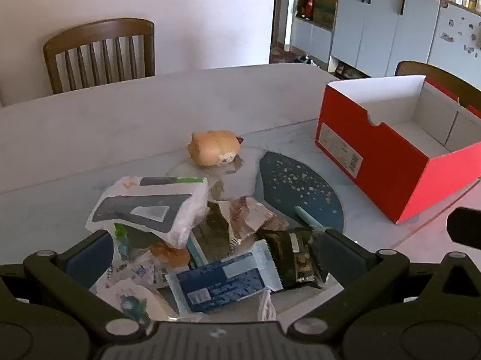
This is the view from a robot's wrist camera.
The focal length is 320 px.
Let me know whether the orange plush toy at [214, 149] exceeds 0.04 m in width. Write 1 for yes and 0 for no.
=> 1
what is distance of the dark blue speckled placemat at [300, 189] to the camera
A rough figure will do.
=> It's 0.43 m away.
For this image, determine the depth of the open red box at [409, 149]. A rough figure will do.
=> It's roughly 0.33 m from the lens.
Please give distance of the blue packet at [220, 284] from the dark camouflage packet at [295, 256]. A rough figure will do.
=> 0.08 m or so.
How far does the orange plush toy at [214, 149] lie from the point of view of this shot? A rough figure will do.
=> Its depth is about 0.44 m.
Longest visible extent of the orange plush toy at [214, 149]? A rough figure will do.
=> close to 0.08 m
